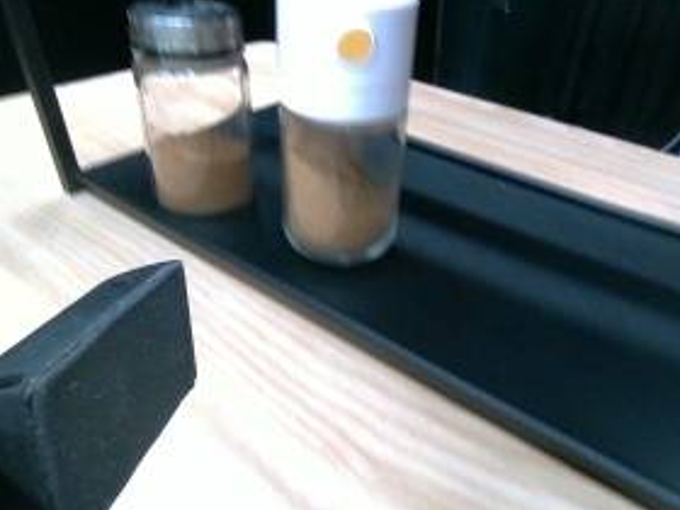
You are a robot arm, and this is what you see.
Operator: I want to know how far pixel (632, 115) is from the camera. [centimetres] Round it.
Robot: 193 cm.
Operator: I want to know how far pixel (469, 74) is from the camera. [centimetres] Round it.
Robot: 160 cm.
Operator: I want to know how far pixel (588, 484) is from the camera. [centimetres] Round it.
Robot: 16 cm.
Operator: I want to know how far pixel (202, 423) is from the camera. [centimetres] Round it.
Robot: 18 cm.
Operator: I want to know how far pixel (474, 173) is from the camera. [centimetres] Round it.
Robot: 35 cm.
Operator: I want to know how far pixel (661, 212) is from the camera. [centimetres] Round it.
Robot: 31 cm.
